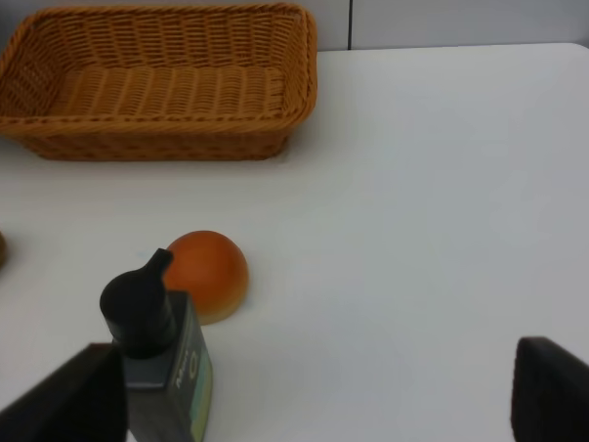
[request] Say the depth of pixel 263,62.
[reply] Around 25.7 inches
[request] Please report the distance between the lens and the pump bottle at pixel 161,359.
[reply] Around 11.7 inches
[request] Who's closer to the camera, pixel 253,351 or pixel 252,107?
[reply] Pixel 253,351
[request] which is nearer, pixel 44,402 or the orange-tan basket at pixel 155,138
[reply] Pixel 44,402
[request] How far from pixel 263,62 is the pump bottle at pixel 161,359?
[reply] Around 17.0 inches
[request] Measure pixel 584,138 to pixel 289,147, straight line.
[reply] Around 10.9 inches
